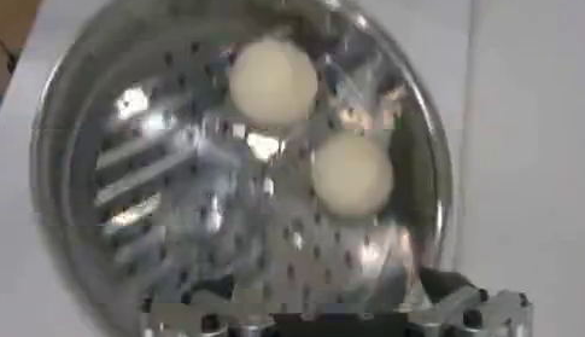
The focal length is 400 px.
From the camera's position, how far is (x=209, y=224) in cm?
31.6

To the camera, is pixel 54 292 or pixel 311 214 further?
pixel 54 292

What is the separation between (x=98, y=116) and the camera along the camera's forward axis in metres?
0.305

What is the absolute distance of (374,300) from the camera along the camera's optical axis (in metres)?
0.332

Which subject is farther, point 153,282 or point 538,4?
point 538,4

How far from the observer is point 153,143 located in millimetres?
317

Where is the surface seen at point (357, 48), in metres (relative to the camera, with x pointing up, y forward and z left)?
(0.103, 0.342, -0.057)

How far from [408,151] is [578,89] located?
28.3cm

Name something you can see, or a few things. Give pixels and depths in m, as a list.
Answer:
- baozi (352,176): 0.321 m

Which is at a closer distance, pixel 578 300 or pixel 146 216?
pixel 146 216

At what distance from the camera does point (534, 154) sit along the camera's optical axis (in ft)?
1.629

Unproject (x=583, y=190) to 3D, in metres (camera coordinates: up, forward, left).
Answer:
(-0.024, 0.422, -0.325)

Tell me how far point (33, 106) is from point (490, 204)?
1.913 feet

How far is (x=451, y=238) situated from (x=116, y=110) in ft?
1.589

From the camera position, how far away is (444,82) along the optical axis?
63.6 centimetres

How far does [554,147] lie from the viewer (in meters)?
0.473

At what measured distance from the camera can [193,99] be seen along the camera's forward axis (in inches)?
13.21

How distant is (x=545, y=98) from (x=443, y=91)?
6.20 inches
